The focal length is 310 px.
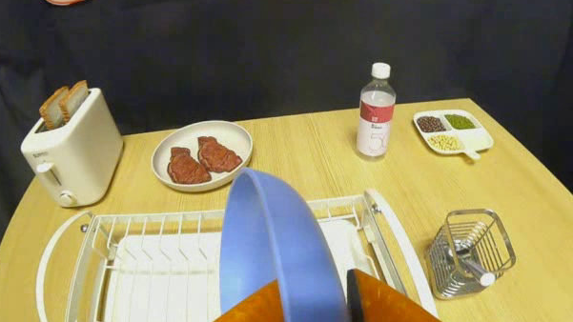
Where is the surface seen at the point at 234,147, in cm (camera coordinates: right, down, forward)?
(-10.0, -2.9, 58.8)

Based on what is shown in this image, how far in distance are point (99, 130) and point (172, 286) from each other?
1.130 feet

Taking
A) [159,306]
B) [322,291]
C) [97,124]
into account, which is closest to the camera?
[322,291]

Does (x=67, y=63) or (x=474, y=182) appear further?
(x=67, y=63)

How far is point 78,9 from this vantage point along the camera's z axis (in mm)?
530

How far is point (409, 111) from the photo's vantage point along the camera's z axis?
0.701 m

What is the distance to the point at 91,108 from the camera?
0.466m

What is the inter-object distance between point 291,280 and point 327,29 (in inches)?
25.93

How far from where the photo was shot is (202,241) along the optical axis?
40.7 cm

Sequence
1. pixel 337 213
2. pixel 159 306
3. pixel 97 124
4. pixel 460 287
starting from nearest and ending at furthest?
pixel 460 287 < pixel 159 306 < pixel 337 213 < pixel 97 124

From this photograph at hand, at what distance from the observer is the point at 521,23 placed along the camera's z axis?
580 mm

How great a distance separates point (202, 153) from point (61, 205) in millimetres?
296

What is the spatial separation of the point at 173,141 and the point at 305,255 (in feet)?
1.794

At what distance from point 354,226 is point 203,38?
1.769 feet

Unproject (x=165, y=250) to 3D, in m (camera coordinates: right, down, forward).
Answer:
(-0.169, 0.141, 0.394)

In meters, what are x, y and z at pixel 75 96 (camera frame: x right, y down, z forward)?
(-0.378, -0.122, 0.451)

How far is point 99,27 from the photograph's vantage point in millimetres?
573

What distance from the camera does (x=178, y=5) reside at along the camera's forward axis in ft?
1.856

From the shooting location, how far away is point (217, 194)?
1.610 feet

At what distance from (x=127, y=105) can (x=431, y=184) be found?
2.380 ft

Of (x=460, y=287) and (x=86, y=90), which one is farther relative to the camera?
(x=86, y=90)

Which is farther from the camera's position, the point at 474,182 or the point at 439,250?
the point at 474,182

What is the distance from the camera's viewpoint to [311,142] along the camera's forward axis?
608 millimetres
